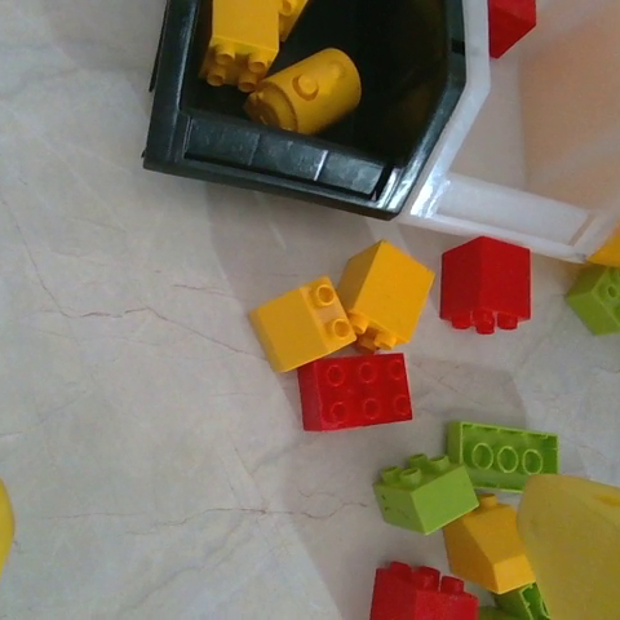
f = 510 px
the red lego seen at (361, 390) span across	3.1 centimeters
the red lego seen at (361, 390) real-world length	4.9 centimeters
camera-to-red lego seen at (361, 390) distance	22.9 centimeters
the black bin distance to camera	22.6 centimeters
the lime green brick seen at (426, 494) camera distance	21.7 centimeters
